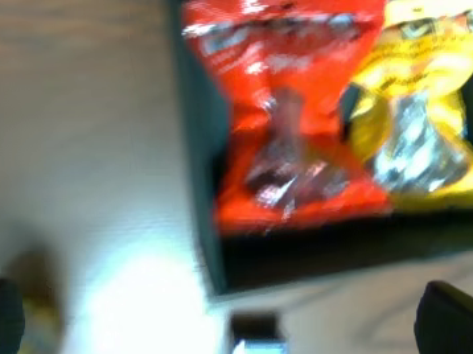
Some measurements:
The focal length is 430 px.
Find how much the red snack packet at x=282, y=37 is above or below the end effector axis, per the wrist camera. Report lengths in cm. Answer in a sentence.
That's 2.5 cm up, gripper frame.

What direction, left or right, puts the gripper in line with the red snack packet at x=282, y=37? Tell me briefly.
Going by the photo, right.

The gripper needs to line up with the yellow candy bag at x=445, y=23; what side-to-side move does that take (cm)? Tell me briefly.
Approximately 13.3 cm to the right.

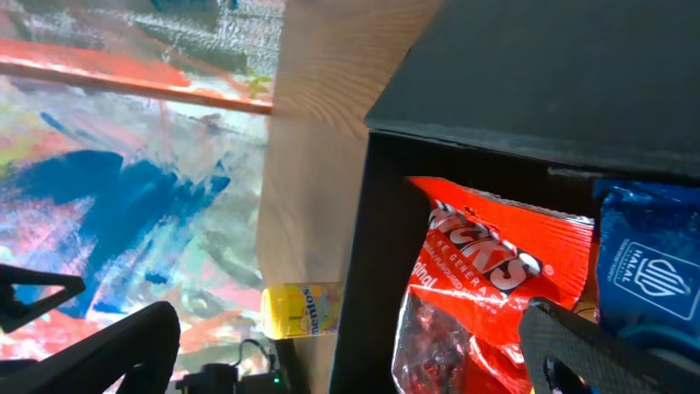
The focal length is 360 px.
Find how much the small blue packet at x=648, y=268 is above or below the end effector axis, per the wrist camera. Report lengths in cm. Answer in a sentence.
That's 1.7 cm up, gripper frame.

What direction, left or right, puts the gripper in line with the small blue packet at x=648, y=268? Tell me briefly.
Going by the photo, right.

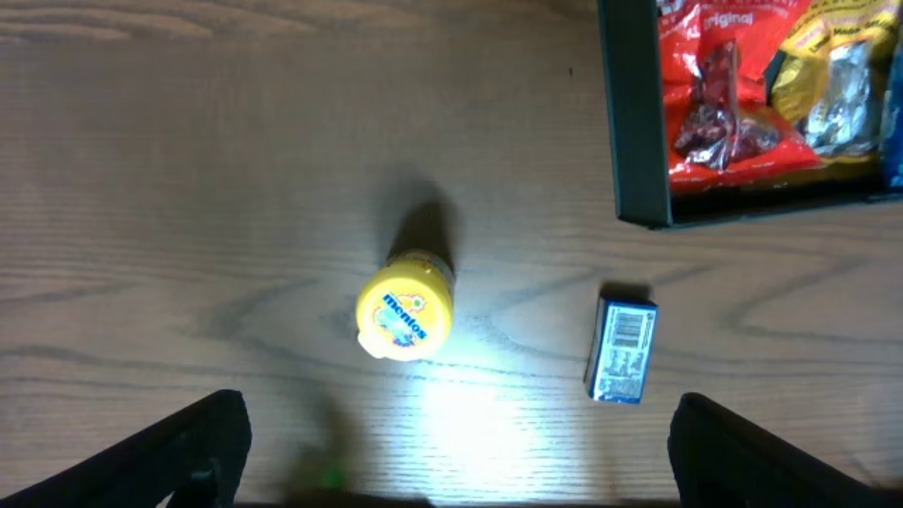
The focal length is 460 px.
What direction, left or right, puts the gripper in line with the small blue box at x=625, y=318? Tell me briefly.
Going by the photo, right.

